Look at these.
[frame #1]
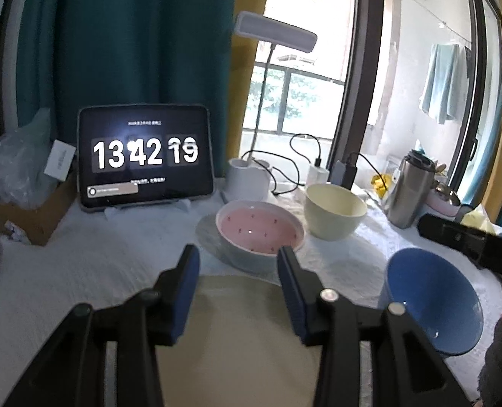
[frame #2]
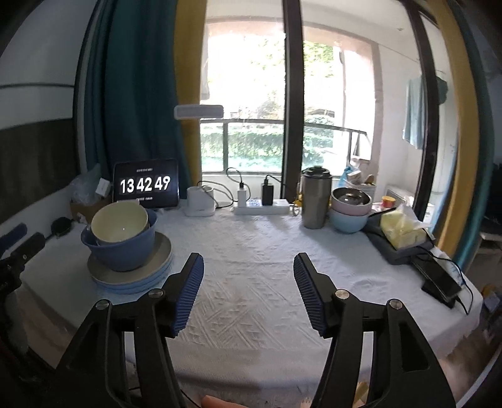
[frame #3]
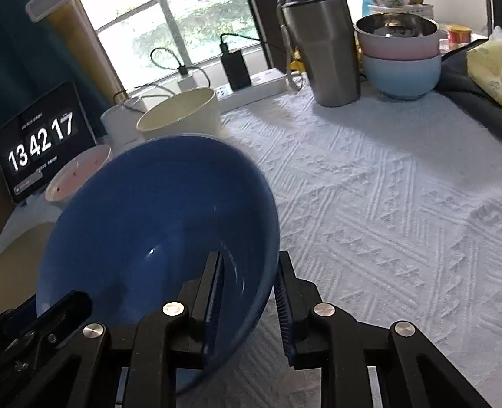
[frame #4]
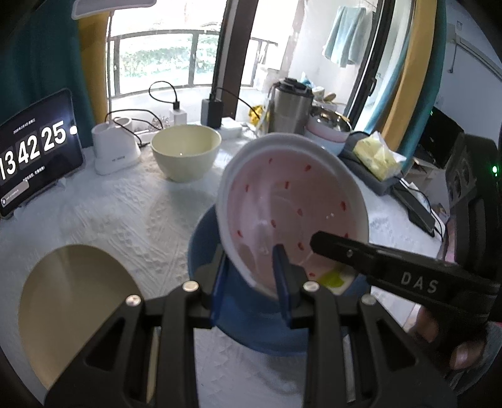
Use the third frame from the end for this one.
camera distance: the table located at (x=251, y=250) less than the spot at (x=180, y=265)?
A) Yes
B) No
B
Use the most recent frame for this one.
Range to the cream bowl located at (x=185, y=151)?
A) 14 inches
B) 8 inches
A
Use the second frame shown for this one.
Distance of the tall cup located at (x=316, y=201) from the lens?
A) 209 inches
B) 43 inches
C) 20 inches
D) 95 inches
C
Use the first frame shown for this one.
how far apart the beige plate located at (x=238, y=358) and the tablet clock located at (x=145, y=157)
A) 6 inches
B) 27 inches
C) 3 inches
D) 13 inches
D
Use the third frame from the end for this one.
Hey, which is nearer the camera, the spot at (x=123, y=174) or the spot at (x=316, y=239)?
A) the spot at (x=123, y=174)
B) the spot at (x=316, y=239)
B
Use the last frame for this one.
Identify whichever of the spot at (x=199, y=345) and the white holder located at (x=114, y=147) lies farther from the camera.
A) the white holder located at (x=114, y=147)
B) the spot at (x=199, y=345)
A
